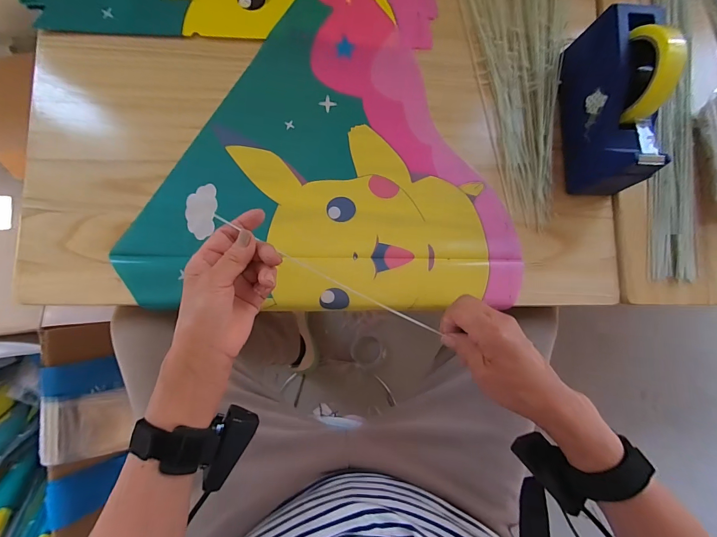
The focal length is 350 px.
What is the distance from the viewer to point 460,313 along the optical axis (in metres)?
0.344

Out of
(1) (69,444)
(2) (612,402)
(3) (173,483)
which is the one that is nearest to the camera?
(3) (173,483)

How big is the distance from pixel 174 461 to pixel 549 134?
554 millimetres

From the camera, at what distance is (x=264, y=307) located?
0.432 meters

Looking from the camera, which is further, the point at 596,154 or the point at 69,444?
the point at 69,444

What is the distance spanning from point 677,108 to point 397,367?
0.745 metres

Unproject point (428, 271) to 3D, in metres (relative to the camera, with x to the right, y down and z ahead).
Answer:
(0.091, 0.004, 0.457)

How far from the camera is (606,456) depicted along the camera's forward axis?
0.947 ft

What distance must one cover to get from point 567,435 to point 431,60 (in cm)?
48.1

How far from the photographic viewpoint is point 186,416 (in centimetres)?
28.7

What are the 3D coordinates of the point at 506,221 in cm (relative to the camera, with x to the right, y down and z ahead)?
(19.6, -6.2, 47.0)

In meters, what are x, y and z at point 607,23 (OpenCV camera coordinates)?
(0.293, -0.289, 0.420)

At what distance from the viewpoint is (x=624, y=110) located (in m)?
0.417

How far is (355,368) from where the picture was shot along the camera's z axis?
3.033 ft

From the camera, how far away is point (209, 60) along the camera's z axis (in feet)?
1.527

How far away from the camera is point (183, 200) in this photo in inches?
17.29

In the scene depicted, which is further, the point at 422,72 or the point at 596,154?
the point at 422,72

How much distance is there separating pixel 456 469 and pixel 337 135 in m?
0.447

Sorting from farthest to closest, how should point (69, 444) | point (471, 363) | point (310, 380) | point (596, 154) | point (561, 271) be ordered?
point (310, 380) > point (69, 444) > point (561, 271) > point (596, 154) > point (471, 363)

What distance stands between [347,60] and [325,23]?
0.196 feet

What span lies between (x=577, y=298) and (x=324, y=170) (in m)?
0.384

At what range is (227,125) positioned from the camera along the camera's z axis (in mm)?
452
